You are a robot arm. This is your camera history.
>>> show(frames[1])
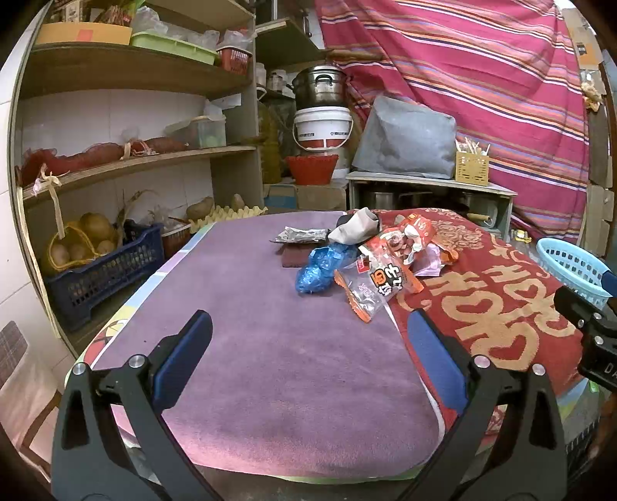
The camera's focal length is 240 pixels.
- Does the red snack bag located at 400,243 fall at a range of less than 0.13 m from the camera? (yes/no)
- No
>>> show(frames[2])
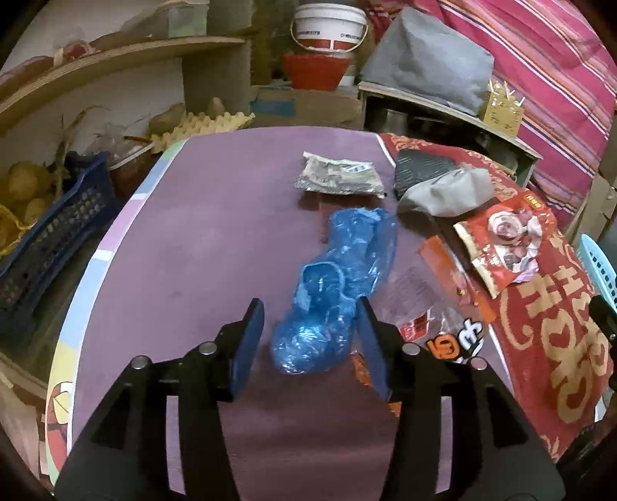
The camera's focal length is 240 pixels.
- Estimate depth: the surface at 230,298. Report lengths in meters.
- Roughly 0.161 m
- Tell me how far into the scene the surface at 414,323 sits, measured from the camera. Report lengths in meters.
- Roughly 0.153 m
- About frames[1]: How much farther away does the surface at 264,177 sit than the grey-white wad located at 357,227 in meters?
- Roughly 0.705 m
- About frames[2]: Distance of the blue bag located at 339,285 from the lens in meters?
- Roughly 0.128 m
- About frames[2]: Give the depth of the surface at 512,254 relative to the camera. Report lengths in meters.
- Roughly 0.160 m
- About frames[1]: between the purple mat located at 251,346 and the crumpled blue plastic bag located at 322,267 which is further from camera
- The crumpled blue plastic bag
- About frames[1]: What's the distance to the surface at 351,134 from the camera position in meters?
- Roughly 1.150 m
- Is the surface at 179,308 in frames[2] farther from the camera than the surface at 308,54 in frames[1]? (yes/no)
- No
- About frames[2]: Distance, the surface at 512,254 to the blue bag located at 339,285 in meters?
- Roughly 0.175 m
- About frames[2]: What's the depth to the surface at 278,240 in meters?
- Roughly 0.204 m
